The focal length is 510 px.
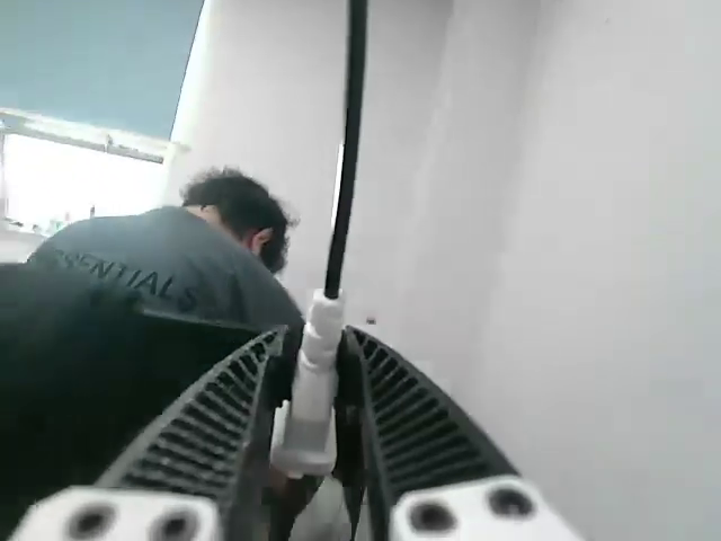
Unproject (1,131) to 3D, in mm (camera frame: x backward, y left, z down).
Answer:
(-1911, 1397, -528)

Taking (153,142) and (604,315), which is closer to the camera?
(604,315)

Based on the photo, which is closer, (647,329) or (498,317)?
(647,329)

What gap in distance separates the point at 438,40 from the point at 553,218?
3.552 ft

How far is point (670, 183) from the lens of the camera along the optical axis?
2.710 ft

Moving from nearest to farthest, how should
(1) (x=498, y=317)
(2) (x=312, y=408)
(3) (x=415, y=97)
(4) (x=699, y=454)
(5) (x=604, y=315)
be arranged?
(2) (x=312, y=408) → (4) (x=699, y=454) → (5) (x=604, y=315) → (1) (x=498, y=317) → (3) (x=415, y=97)

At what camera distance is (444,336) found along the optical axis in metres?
1.422

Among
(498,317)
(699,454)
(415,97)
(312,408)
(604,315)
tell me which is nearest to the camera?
(312,408)

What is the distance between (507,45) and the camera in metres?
1.400

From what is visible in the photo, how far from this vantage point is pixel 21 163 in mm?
1937

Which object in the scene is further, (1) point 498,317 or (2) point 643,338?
(1) point 498,317

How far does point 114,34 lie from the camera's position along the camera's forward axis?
1930 mm

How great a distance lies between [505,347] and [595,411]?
0.296 meters

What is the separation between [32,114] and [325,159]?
1108 mm

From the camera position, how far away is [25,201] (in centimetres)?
194.3

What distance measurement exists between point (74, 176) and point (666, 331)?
202.9 cm

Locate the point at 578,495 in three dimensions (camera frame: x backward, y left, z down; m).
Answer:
(-0.888, -0.359, 0.390)

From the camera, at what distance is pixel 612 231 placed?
3.039 ft

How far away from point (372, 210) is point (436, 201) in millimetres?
302

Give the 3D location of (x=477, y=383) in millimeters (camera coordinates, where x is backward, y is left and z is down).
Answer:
(-1241, -256, 275)

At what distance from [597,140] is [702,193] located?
286mm

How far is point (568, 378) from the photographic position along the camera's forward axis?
0.957 m

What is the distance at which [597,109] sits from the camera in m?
1.027
